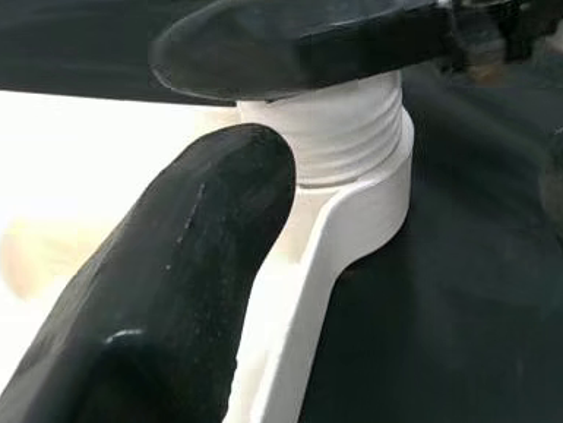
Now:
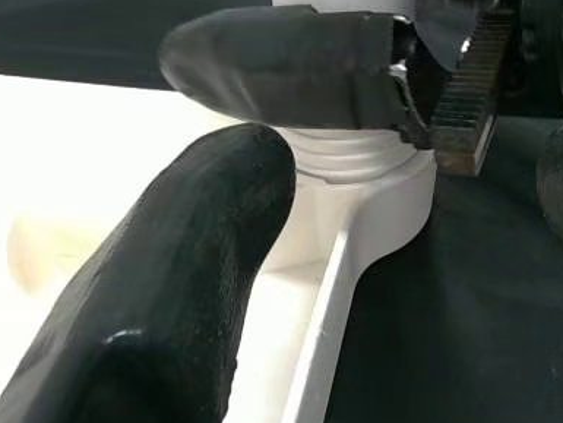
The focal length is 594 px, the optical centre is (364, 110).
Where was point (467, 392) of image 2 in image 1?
[437, 390]
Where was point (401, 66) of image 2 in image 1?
moved
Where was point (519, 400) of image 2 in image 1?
[488, 397]
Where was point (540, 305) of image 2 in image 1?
[511, 304]
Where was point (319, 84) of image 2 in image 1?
moved
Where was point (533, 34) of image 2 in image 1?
moved
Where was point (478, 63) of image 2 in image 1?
moved
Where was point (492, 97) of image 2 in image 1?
moved
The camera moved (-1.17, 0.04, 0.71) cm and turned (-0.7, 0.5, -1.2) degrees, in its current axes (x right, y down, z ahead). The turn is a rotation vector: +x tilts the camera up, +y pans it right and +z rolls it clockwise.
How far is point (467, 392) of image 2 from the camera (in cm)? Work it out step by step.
Same point in image 1: (437, 390)
Lens distortion: small
Corrected for the turn = (437, 390) rotated by (0.7, -0.5, 1.2) degrees = (426, 382)
Parallax in x = 426 - 467 = -41 px
Pixels from centre = 426 - 364 = 62 px
Depth = (focal length × move right - pixels from centre × move ahead) / parallax = (594 × (-1.17) - 62 × 0.71) / (-41) = (-694.98 - 44.02) / (-41) = -739 / (-41) = 18.0 cm
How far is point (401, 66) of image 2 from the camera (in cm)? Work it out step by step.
Same point in image 1: it moved, so can't triangulate
Depth by eye ≈ 11.0 cm
